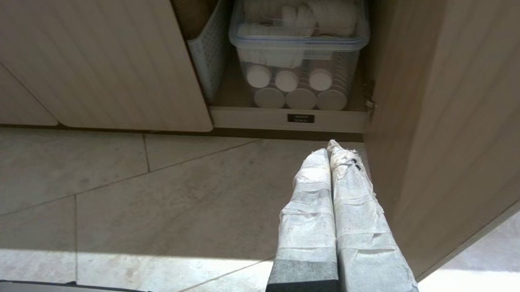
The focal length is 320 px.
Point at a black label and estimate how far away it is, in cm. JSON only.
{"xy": [294, 118], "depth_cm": 82.7}
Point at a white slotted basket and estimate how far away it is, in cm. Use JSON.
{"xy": [209, 46], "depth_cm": 76.1}
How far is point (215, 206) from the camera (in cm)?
79.4
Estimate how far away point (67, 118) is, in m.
0.824
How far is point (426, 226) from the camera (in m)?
0.480
